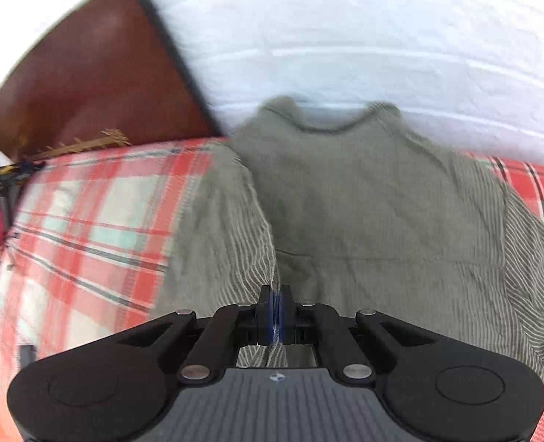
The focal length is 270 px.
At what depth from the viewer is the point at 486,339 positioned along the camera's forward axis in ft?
0.478

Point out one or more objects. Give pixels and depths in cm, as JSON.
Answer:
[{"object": "dark red headboard", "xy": [97, 72], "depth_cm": 23.9}, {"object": "grey-green sweater", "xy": [373, 193], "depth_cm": 20.9}, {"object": "white wall", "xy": [344, 42], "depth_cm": 19.6}]

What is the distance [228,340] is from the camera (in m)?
0.068

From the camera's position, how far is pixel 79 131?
1.152 feet

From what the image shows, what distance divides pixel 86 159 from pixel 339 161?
0.411 meters

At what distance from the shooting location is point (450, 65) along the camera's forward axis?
0.179 m

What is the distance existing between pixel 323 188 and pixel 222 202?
3.47 inches

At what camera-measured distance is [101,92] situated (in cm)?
26.9

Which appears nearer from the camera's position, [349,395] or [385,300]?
[349,395]

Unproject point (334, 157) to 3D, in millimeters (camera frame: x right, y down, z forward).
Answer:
(53, -54, 229)

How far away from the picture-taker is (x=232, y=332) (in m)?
0.072

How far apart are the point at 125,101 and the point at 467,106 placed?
386 mm

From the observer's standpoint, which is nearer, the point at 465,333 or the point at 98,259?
the point at 465,333

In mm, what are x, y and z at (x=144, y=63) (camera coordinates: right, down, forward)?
(-132, -162, 229)

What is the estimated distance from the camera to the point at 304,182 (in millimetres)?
228

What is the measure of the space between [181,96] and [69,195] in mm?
267

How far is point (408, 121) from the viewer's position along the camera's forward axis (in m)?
0.252

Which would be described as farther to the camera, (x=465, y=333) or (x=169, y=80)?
(x=169, y=80)
